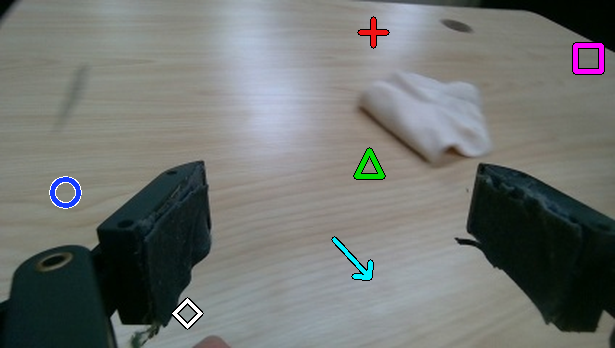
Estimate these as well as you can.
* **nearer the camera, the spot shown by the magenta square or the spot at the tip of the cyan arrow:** spot at the tip of the cyan arrow
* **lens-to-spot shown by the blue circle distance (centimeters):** 16.9
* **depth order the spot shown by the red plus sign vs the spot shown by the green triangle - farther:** spot shown by the red plus sign
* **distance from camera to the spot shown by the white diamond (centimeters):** 13.7
